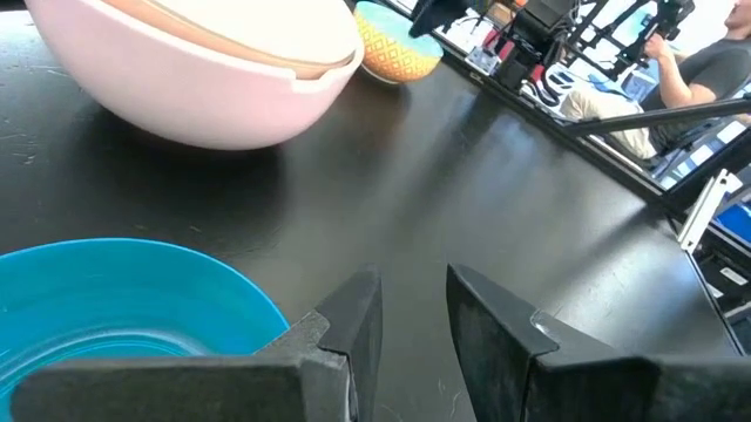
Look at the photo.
(1) Tell me which way, left or right, the TCP should go for the small teal bowl seen at (108,298).
Solution: left
(2) How far is the small teal bowl seen at (108,298) beyond where the jaws currently end, along the gripper axis? Give it in cm. Leave out the unit.
Solution: 4.0
(3) In the image from the wrist camera, what shift lines the gripper up on the pale pink bowl seen at (217,101)? Give it in cm. Leave out the unit. Positive means right and up.
Solution: -9.4, +4.4
(4) Please tell me how far I should go up or down in the gripper's own frame to center on the small teal bowl seen at (108,298). Give it in cm. Leave out the unit. Count up as positive.
Solution: -3.1
(5) Compute the depth of the pale pink bowl seen at (217,101) in camera coordinates. Give it in cm. Leave out the unit.
Solution: 19.5
